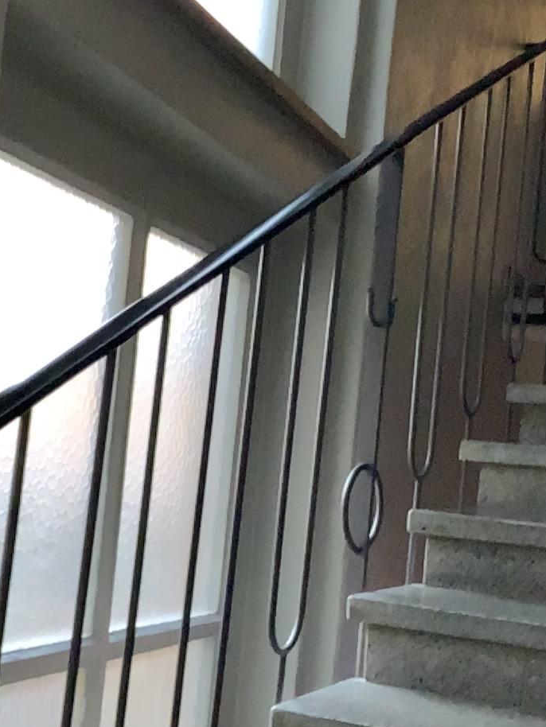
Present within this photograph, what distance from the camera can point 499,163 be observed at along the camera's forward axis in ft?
10.6

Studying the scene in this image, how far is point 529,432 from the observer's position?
10.4 ft

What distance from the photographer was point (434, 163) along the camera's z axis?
2.79m

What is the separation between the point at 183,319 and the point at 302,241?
336 millimetres

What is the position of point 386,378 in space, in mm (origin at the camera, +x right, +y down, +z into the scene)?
(240, 32, 2695)

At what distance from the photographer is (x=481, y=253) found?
124 inches

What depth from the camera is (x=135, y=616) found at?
1.81 meters

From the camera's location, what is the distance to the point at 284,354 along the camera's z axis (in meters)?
2.18

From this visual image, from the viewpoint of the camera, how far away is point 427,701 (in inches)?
87.2

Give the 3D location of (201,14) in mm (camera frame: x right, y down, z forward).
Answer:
(-129, -630, 2337)

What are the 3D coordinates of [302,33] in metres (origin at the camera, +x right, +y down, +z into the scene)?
(0.08, -0.83, 3.25)

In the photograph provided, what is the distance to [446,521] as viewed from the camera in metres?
2.71

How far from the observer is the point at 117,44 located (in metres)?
2.08
